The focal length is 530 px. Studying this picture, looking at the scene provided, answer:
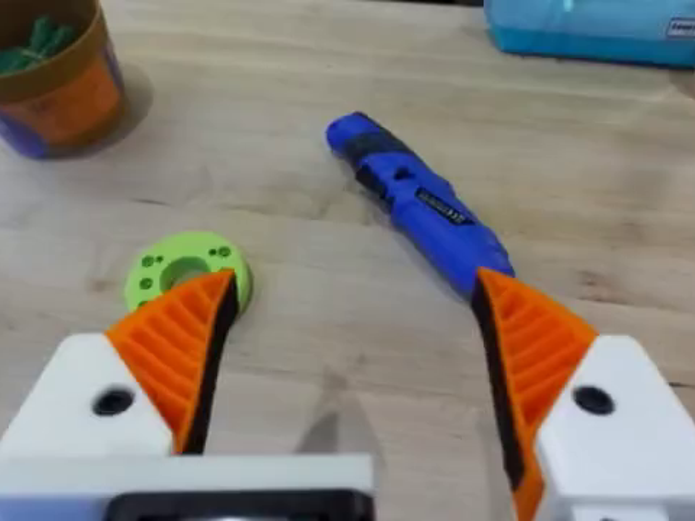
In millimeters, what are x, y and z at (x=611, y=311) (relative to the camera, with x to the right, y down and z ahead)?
(168, 33, 340)

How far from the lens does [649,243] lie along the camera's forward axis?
36.7 cm

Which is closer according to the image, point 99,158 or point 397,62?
point 99,158

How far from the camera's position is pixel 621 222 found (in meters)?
0.378

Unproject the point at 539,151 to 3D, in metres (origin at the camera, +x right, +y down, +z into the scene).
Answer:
(0.147, -0.084, 0.408)

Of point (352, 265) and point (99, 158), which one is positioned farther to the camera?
point (99, 158)

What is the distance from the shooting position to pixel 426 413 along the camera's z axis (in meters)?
0.307

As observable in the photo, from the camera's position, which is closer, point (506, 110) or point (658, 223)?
point (658, 223)

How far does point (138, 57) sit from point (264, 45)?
11.0cm

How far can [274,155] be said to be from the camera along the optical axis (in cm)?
39.6

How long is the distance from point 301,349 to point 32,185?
0.240 m

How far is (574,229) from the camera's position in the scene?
0.378 metres

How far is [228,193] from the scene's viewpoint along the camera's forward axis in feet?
1.252

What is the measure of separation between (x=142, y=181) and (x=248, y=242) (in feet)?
0.341

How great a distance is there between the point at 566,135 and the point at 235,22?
11.81 inches

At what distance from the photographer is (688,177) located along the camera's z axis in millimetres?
396

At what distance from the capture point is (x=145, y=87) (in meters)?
0.435
